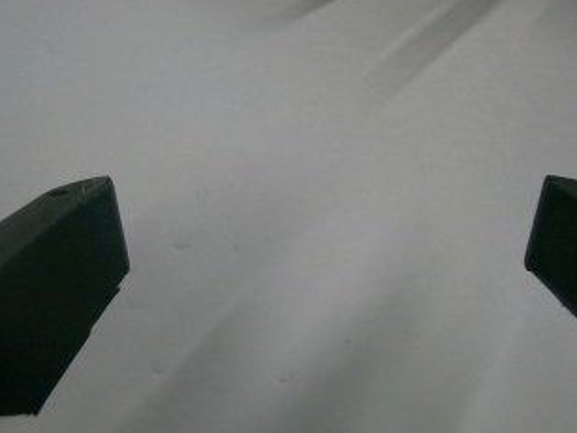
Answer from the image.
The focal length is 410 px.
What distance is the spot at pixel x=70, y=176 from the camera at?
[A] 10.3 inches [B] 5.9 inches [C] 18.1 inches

B

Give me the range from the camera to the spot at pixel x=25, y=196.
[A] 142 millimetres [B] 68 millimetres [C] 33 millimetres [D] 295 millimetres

A

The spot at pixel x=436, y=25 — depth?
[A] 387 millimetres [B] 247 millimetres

B

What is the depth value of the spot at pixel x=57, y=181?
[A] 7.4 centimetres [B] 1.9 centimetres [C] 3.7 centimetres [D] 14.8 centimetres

D

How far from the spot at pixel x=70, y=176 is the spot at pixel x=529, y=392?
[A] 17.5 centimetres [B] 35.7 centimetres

A

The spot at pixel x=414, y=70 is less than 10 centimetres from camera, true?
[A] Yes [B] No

B

